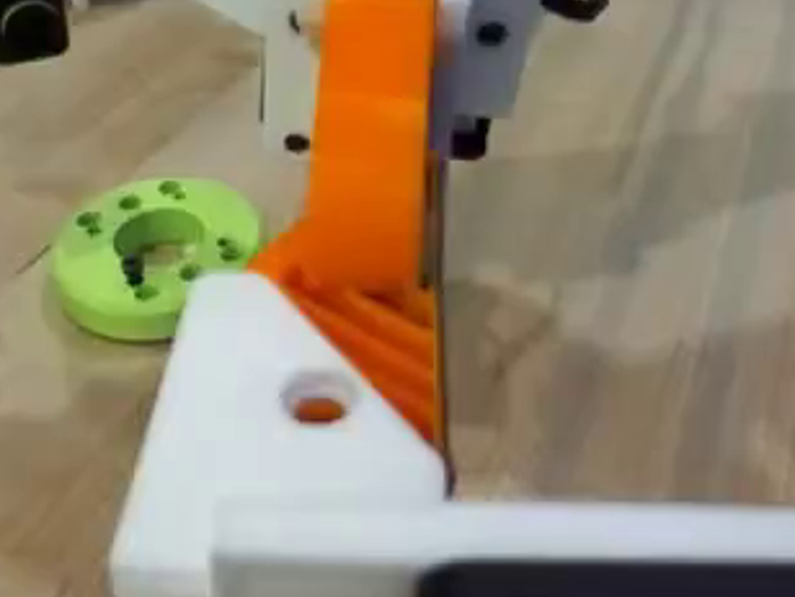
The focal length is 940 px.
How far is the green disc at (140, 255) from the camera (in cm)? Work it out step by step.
True size ≈ 8.9 cm
Opposite edges: (73, 321), (217, 181)
Size in pixels = √((217 − 73)² + (321 − 181)²) = 201 px
Depth = focal length × true size ÷ size in pixels = 940 × 8.9 ÷ 201 = 41.6 cm
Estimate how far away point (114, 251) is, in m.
0.39
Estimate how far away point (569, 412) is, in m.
0.36
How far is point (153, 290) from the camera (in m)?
0.38
